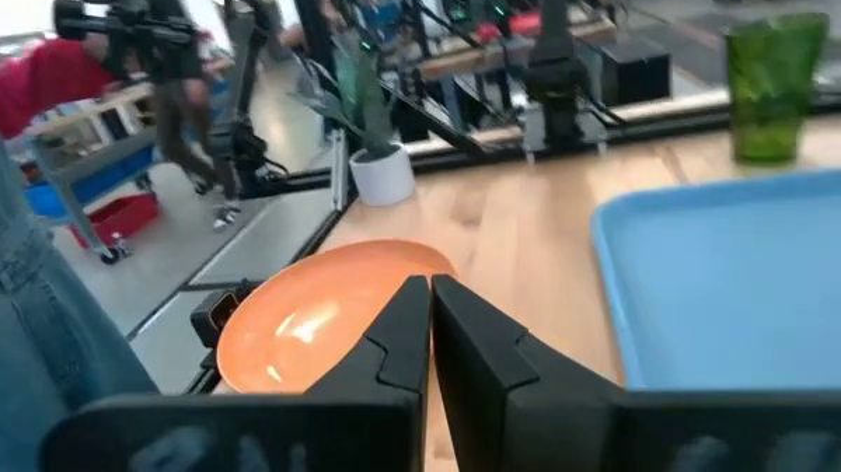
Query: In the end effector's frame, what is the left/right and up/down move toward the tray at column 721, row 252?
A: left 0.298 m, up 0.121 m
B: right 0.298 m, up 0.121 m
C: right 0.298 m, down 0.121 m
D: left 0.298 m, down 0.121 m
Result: C
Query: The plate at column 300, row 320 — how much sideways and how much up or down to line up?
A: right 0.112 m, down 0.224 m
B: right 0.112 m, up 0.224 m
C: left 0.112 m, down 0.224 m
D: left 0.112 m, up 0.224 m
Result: C
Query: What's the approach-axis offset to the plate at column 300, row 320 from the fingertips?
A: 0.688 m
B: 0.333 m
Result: B
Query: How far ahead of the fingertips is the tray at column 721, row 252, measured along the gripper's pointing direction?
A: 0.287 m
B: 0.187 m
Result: A
